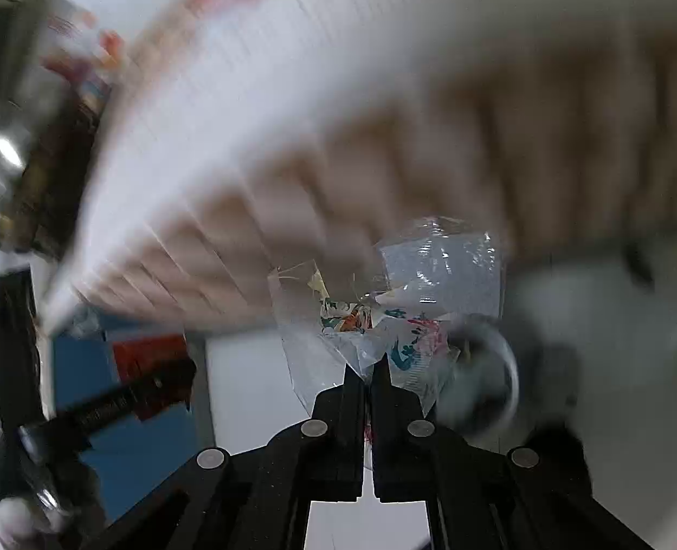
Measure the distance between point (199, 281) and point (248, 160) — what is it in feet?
0.702

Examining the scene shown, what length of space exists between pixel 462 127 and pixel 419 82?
0.139 feet

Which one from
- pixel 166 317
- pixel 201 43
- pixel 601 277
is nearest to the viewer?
pixel 201 43

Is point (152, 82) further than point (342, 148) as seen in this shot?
Yes

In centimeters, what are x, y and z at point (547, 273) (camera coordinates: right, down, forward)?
(51.8, -0.3, 72.3)

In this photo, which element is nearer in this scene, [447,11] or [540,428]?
[447,11]

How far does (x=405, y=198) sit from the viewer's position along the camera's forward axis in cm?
23.6

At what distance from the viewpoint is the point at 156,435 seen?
1111mm

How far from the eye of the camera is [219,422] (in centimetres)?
130.6

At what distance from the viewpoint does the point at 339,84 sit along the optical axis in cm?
14.1

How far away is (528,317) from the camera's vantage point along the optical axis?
0.737 meters

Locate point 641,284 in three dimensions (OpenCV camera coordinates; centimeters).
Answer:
(73.6, 2.2, 57.1)

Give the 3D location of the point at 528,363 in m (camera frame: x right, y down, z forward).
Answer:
(0.468, 0.222, 0.717)

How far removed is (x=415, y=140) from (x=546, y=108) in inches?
3.15

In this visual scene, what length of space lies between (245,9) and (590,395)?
944mm

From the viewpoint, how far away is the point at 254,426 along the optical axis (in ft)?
3.864

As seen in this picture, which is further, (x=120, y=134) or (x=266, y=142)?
(x=120, y=134)

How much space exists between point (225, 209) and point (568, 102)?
0.239 m

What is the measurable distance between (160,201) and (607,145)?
31.9 centimetres

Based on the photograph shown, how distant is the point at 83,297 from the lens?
41.3cm

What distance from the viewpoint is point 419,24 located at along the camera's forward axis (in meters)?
0.110

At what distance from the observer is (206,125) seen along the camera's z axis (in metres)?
0.172

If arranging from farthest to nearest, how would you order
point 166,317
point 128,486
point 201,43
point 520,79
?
point 128,486, point 166,317, point 201,43, point 520,79
